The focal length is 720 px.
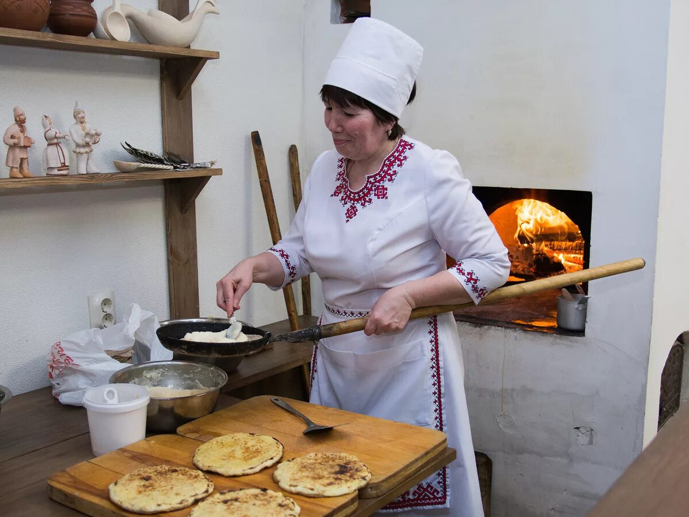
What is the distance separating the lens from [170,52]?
2.38 m

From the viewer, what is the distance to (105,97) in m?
2.43

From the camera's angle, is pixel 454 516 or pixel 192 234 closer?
pixel 454 516

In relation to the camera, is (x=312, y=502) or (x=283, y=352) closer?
(x=312, y=502)

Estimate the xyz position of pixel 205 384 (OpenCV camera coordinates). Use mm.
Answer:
(-385, 348, 1994)

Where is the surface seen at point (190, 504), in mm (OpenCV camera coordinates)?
(-290, 465, 1362)

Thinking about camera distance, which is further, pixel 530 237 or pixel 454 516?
pixel 530 237

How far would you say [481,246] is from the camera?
191cm

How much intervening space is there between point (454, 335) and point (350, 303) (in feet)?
1.03

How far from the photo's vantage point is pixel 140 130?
8.38 feet

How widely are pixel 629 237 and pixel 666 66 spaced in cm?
60

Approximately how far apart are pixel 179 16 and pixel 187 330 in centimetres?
116

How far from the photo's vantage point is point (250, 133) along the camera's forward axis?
304 cm

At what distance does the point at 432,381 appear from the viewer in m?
2.00

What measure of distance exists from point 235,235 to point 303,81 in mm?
824

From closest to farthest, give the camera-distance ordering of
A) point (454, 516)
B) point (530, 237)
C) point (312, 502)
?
1. point (312, 502)
2. point (454, 516)
3. point (530, 237)

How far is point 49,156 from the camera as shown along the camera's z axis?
2090 mm

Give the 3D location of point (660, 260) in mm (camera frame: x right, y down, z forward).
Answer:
(1156, 6, 2666)

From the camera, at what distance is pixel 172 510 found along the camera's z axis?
1.34m

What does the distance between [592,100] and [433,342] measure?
1219mm

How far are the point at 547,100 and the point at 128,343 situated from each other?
175 cm

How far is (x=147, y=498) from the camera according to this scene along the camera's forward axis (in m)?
1.35

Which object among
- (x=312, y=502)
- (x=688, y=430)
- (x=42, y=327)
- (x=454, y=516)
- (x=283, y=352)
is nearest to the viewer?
(x=688, y=430)
